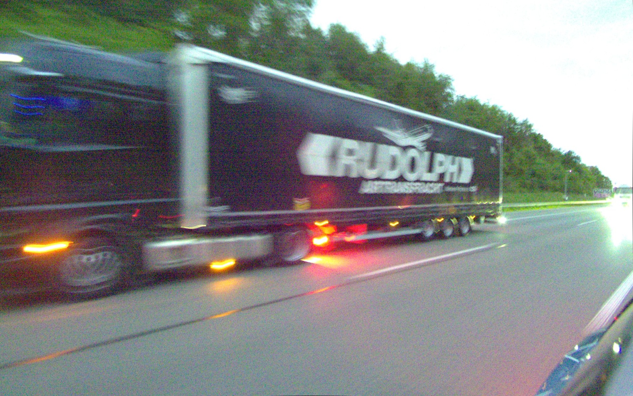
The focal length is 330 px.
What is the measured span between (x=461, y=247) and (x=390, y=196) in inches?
107

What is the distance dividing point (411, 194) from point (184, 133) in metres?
6.75

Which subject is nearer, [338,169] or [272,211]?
[272,211]

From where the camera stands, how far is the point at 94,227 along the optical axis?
4.68m

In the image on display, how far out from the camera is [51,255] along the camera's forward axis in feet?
14.6

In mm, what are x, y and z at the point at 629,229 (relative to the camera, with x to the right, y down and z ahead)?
(14222, 1515, 14669)

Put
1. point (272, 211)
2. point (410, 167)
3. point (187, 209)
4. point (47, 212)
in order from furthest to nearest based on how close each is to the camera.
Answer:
1. point (410, 167)
2. point (272, 211)
3. point (187, 209)
4. point (47, 212)

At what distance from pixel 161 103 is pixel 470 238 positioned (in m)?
10.6

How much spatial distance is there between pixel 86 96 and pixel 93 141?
65 cm

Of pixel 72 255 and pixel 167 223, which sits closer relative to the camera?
pixel 72 255

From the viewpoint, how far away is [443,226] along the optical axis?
11407mm

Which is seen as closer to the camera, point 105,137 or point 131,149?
point 131,149

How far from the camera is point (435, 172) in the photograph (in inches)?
421

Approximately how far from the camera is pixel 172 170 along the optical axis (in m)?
5.41

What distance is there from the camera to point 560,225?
16.5m

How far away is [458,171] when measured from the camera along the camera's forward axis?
1161 centimetres

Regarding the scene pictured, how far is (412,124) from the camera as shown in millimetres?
9739

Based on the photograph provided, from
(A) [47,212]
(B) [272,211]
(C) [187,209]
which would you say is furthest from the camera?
(B) [272,211]

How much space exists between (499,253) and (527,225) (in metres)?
10.0

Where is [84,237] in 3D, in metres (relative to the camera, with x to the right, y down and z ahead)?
(-3.22, 0.59, 4.63)

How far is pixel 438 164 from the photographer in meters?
10.7

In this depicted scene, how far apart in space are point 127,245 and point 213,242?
1.37 meters

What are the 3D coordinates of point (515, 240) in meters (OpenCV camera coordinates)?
(6.93, 1.53, 11.16)
